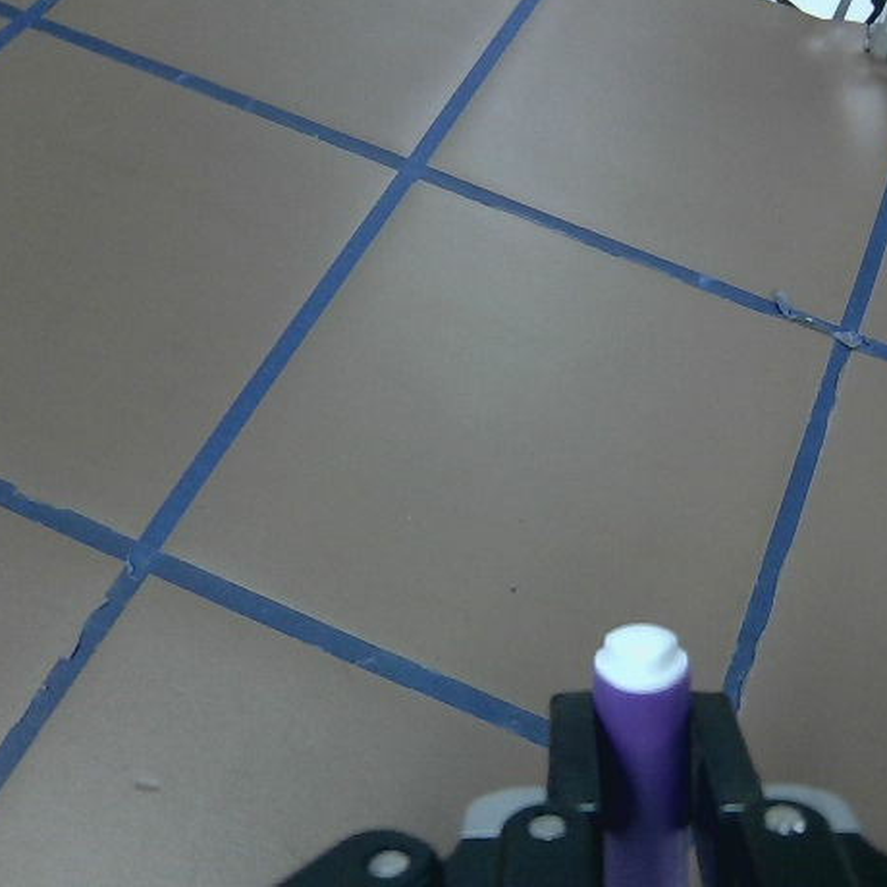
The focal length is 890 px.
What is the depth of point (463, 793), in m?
0.337
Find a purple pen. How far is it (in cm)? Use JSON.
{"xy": [639, 664], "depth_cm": 14.2}
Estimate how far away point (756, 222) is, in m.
0.490
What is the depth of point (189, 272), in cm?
43.3
